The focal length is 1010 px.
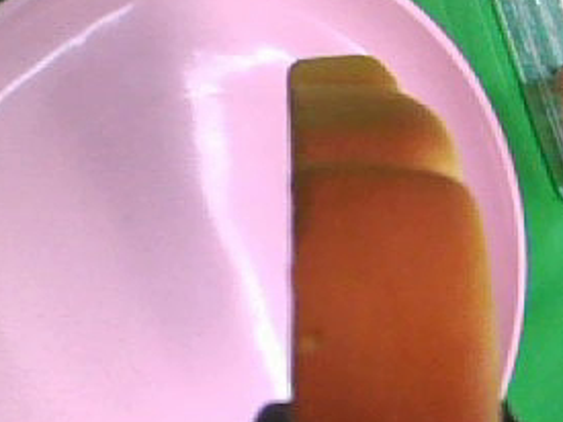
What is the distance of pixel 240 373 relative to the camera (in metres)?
0.32

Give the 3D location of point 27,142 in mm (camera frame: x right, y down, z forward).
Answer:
(-67, -18, 278)

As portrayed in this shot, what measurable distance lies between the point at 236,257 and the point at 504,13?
5.60 inches

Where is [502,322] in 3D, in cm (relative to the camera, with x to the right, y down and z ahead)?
(7.6, 3.8, 34.1)

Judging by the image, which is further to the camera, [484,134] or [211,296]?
[484,134]

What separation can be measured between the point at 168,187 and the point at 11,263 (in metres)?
0.05

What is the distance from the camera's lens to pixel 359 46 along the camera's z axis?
324 millimetres

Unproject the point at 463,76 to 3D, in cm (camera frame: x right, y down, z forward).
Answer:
(5.9, -4.4, 32.5)

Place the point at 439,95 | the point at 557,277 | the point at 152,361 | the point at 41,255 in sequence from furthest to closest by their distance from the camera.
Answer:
1. the point at 557,277
2. the point at 439,95
3. the point at 152,361
4. the point at 41,255

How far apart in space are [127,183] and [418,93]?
10.4 centimetres

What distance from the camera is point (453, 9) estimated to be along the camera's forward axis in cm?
36.2

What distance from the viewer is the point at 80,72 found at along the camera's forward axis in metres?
0.29

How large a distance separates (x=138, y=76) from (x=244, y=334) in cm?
8.6

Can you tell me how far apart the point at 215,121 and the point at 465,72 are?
0.273 ft

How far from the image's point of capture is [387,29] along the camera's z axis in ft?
1.05

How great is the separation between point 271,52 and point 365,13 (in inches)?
1.26

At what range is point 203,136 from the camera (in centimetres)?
30.6

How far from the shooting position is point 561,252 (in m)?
0.39

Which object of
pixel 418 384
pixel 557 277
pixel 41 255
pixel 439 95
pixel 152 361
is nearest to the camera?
pixel 418 384

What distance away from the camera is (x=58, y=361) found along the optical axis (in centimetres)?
28.8

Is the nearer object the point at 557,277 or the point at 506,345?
the point at 506,345

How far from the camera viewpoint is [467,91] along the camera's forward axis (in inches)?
12.92

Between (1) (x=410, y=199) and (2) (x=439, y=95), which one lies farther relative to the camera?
(2) (x=439, y=95)
